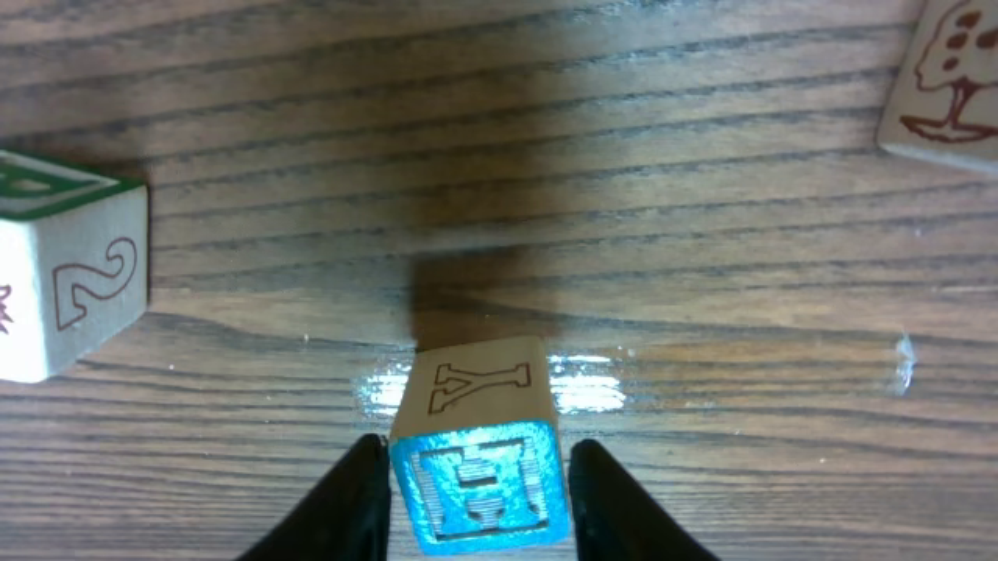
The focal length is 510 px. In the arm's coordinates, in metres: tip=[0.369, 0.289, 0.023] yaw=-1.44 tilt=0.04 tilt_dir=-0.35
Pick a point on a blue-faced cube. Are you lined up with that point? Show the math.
Blue-faced cube: at (476, 457)
Going straight down, the gripper lands at: (493, 464)
Gap right in the image ≈ -0.002 m
Gap up in the image ≈ 0.005 m
Image right, in the arm's axes = (cos(yaw), sin(yaw)) = (cos(-1.44), sin(-1.44)) = (0.130, -0.991)
Image up, in the arm's axes = (-sin(yaw), cos(yaw)) = (0.991, 0.130)
Move = gap right · image right + gap up · image up = -0.002 · (0.130, -0.991) + 0.005 · (0.991, 0.130) = (0.005, 0.003) m
Goal = tip + move = (0.369, 0.289) + (0.005, 0.003) = (0.374, 0.292) m
Distance to move = √(0.005² + 0.003²) = 0.006 m
Lined up (within 0.02 m)? 0.006 < 0.02, so yes
